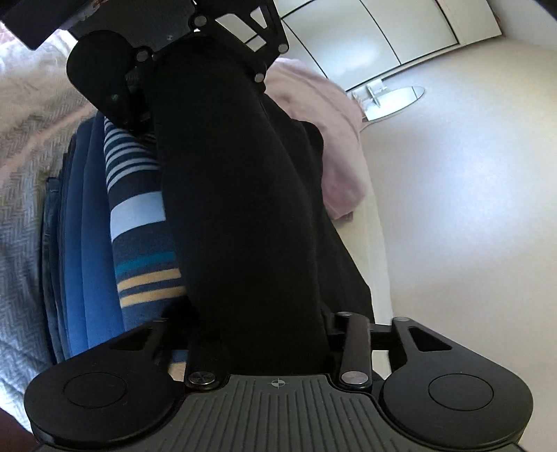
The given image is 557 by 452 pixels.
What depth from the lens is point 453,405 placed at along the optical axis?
0.04m

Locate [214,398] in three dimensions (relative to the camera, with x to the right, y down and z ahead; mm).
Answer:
(-16, 36, 51)

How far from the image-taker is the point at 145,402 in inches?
1.80

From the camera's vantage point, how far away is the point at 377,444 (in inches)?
1.50

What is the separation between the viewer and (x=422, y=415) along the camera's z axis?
0.04 m

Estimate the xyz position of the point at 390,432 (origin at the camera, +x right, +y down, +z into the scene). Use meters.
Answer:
(0.023, 0.040, 0.041)

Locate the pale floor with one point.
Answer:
[453, 209]

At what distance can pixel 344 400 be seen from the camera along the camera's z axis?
5.1cm

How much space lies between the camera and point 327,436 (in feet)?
0.14

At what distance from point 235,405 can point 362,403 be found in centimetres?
2.9

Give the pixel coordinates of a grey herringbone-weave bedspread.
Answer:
[21,223]

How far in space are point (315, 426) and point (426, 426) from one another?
0.03 m

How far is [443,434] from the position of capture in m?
0.04

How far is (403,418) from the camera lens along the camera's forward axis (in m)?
0.04
